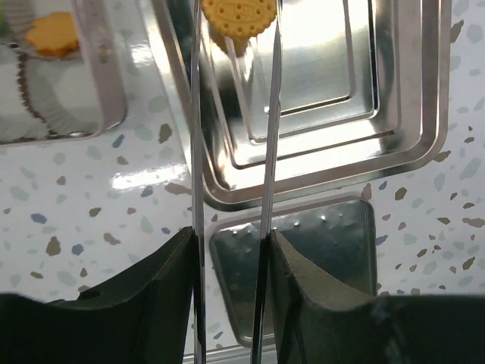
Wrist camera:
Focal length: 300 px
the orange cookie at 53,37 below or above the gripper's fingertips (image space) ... above
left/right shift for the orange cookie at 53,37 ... left 0.140 metres
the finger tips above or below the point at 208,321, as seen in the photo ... above
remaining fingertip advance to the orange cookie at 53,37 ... 0.154 metres
